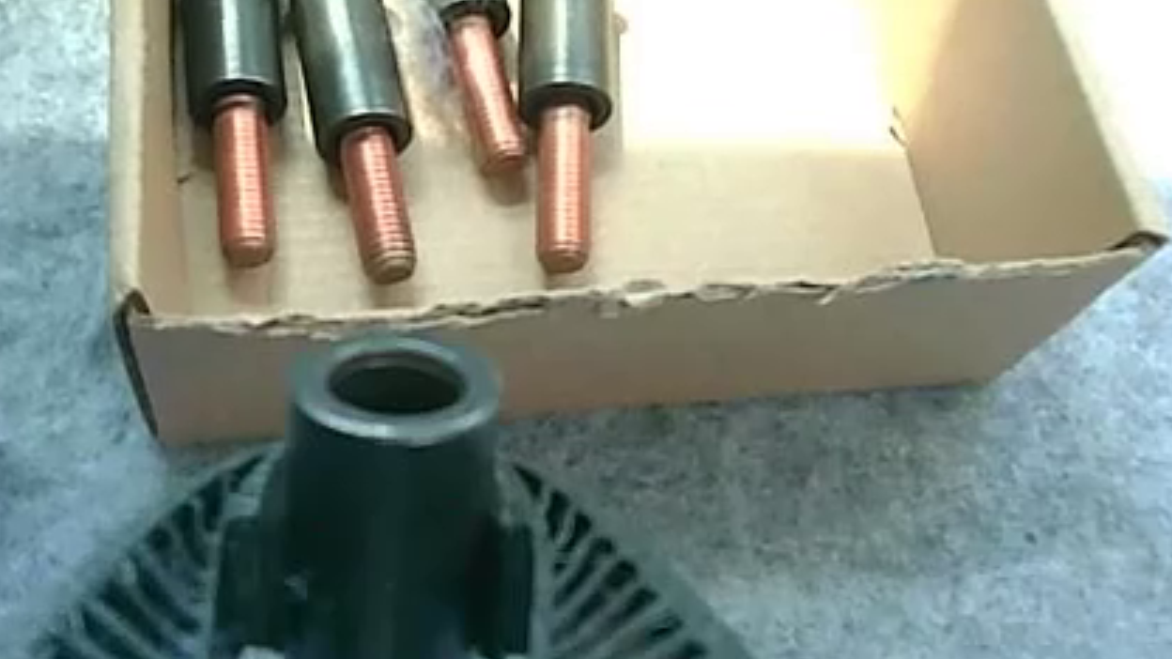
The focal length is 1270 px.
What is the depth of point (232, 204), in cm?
21.9
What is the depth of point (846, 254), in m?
0.24
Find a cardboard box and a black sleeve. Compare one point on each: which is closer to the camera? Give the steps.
Cardboard box: pixel (646, 328), depth ~ 18.6 cm
Black sleeve: pixel (393, 539), depth ~ 10.6 cm
Comparison: 10.6 < 18.6
Answer: black sleeve
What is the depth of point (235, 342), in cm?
17.0
